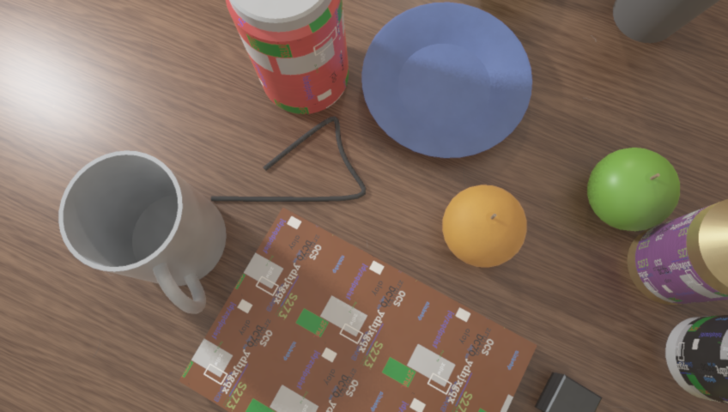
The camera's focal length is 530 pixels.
(1) Which object has the greater depth, the surface at (98,209) or the plate at (446,80)?
Solution: the plate at (446,80)
(2) Give me the depth of the surface at (57,339). Roughly is fine.
Solution: ~46 cm
(3) depth of the book at (348,336)
Roughly is fine.
Solution: ~44 cm
(4) distance camera the mug at (138,220)
Roughly is fine.
Solution: ~48 cm
(5) Next: the surface at (494,21) or the surface at (263,410), which is closer to the camera?
Solution: the surface at (263,410)
(6) depth from camera for the surface at (660,185)
Roughly is fine.
Solution: ~42 cm
